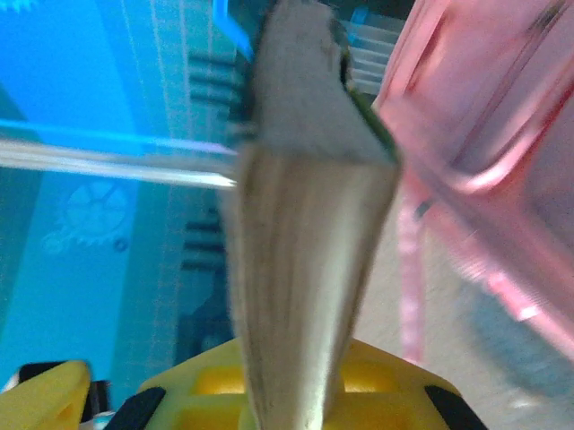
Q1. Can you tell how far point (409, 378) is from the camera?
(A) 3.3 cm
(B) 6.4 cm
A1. (B)

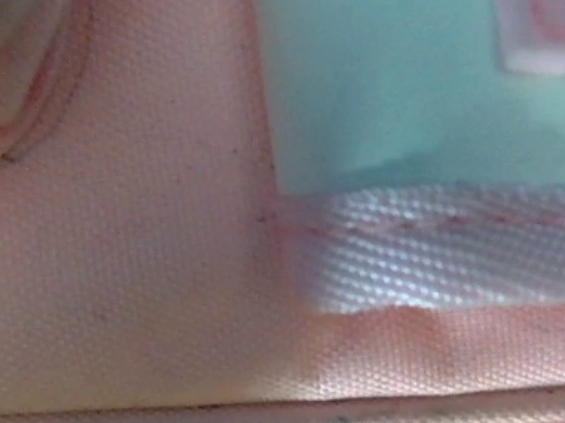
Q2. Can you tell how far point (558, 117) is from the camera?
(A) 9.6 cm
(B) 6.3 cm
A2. (B)

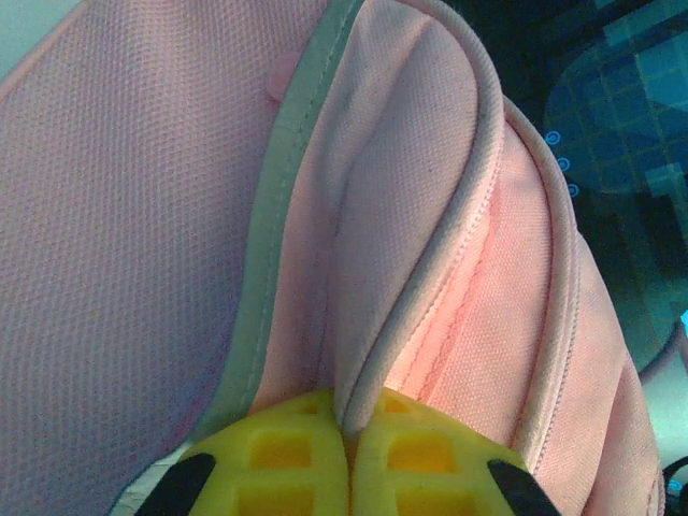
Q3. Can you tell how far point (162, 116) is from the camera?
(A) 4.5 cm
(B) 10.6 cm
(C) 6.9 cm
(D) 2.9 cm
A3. (B)

